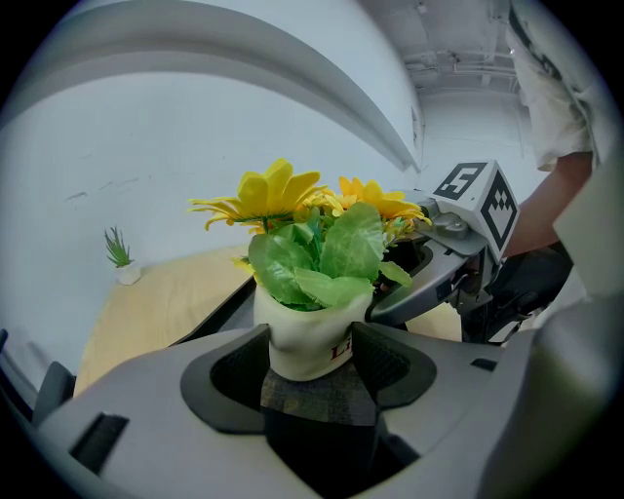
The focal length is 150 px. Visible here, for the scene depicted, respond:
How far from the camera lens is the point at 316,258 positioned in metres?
0.095

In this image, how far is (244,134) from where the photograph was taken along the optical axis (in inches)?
15.39

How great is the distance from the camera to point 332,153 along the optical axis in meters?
0.701

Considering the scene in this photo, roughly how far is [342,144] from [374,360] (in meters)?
0.964

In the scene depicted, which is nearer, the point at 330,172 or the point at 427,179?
the point at 330,172

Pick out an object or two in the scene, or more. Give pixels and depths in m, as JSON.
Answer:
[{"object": "white pot", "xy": [308, 337], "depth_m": 0.084}]

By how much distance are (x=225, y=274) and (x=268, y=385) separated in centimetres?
25.3

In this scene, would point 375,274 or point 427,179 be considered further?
point 427,179

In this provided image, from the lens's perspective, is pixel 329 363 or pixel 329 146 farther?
pixel 329 146

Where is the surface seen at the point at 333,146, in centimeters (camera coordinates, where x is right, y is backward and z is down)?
(12.0, -69.1, -56.4)

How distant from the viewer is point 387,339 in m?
0.064

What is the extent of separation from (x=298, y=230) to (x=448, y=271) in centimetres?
11.7

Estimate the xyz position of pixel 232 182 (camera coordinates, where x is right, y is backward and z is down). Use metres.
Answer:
(-0.256, -0.420, -0.223)

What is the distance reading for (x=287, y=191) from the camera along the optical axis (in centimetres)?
9.0

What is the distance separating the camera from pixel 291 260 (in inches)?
3.57

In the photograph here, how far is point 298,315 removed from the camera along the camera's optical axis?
8.3cm

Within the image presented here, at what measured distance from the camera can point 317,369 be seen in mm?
97

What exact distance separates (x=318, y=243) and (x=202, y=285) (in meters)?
0.279
